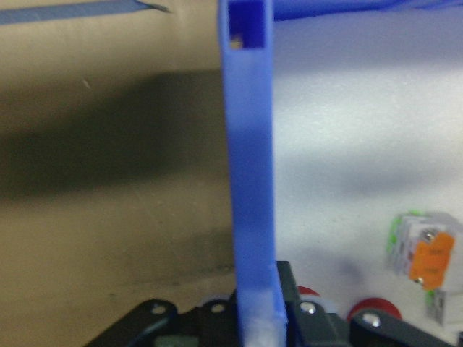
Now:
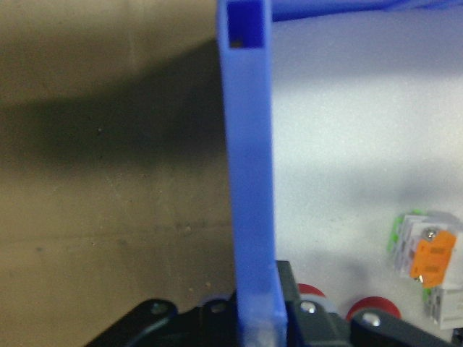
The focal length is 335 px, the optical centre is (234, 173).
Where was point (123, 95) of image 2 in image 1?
[172, 172]
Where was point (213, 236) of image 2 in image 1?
hidden
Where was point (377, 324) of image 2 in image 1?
on the gripper
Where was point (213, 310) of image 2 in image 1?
on the gripper
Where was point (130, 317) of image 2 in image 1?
on the gripper
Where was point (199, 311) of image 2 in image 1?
on the gripper
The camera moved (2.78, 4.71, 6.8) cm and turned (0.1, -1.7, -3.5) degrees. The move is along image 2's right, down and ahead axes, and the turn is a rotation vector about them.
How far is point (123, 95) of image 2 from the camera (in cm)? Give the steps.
Same point in image 1: (172, 172)
Lens distortion: small
Without the rotation = (172, 172) rotated by (-0.1, 1.7, 3.5) degrees = (182, 169)
Shift in y = 169 - 95 = 74 px
Pixels from centre = 169 - 173 = -4 px
Depth = (focal length · move down - pixels from centre · move ahead) / shift = (335 · 4.71 - (-4) · 6.8) / 74 = (1577.85 - (-27.2)) / 74 = 1605.05 / 74 = 21.7 cm
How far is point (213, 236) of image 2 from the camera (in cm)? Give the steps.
Same point in image 1: hidden, so can't triangulate
Depth by eye ≈ 25.0 cm
